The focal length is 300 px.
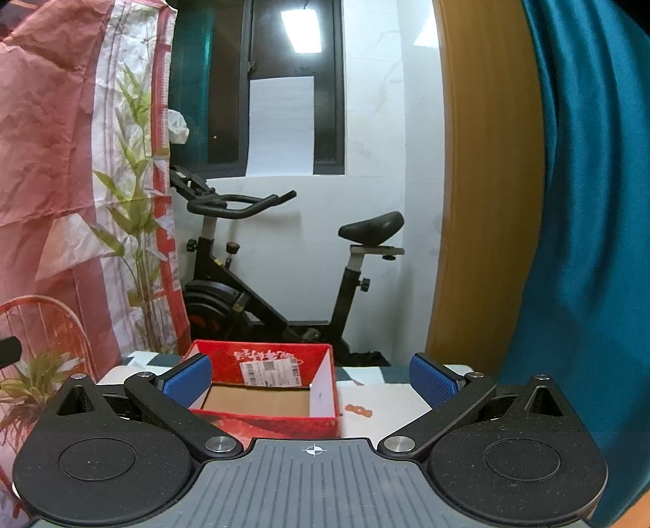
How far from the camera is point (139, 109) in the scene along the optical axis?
715 millimetres

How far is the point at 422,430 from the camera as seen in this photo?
6.1 centimetres

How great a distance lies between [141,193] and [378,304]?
1154mm

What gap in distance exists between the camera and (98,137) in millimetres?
571

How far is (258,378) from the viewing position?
67.3cm

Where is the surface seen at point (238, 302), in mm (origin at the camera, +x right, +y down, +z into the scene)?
(-288, 76, 1194)

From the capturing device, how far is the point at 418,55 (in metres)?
0.841

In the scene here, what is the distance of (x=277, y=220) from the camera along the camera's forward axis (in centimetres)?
138.8

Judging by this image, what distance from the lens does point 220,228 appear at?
1.421m

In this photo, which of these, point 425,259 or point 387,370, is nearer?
point 387,370

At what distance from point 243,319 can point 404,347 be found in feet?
2.307

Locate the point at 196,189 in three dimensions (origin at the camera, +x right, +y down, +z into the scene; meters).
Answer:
(-0.443, -0.365, 1.082)

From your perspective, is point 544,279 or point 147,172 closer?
point 544,279

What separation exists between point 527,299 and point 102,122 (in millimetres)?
1090

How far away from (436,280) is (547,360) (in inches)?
17.56

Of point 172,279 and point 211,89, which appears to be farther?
point 211,89

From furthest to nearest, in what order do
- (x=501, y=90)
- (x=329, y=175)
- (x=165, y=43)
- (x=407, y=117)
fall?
1. (x=329, y=175)
2. (x=407, y=117)
3. (x=165, y=43)
4. (x=501, y=90)

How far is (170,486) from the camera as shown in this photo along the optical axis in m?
0.040

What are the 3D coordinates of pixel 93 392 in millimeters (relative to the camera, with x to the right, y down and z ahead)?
(-62, 31, 66)

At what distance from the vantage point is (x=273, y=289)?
1.482m

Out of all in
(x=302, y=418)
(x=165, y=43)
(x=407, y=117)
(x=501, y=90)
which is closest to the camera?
(x=302, y=418)

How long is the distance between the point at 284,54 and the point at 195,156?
2.457 ft

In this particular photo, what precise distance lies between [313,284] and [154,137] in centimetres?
96.1
